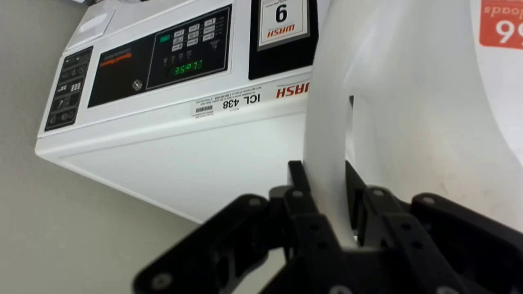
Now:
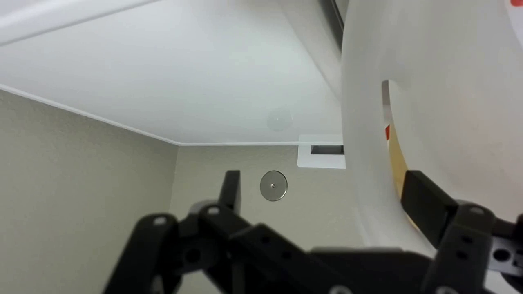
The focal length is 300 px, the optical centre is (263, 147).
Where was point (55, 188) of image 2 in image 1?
[104, 266]
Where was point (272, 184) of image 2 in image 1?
hidden
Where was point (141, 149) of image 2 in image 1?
[174, 231]
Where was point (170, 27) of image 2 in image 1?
[250, 135]
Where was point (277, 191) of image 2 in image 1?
hidden
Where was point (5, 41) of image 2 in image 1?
[125, 144]
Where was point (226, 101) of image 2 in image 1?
[267, 187]
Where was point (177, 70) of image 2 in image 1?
[240, 163]
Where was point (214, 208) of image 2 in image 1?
on the gripper
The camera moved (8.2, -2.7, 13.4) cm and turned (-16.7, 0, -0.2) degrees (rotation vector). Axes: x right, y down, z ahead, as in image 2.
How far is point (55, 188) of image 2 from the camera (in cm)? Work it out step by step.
Match in image 1: (104, 266)
Lens distortion: small
Corrected for the turn = (104, 266) rotated by (16.7, 0, 0.2) degrees = (114, 172)
Disparity in x = 114 - 55 = 59 px
Pixels from centre = 114 - 263 = -149 px
Depth = (focal length * move right - pixels from centre * move ahead) / disparity = (300 * 8.2 - (-149) * 13.4) / 59 = (2460 - (-1996.6)) / 59 = 4456.6 / 59 = 75.5 cm
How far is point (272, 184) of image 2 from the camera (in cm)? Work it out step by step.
Match in image 1: hidden, so can't triangulate
Depth: about 104.5 cm
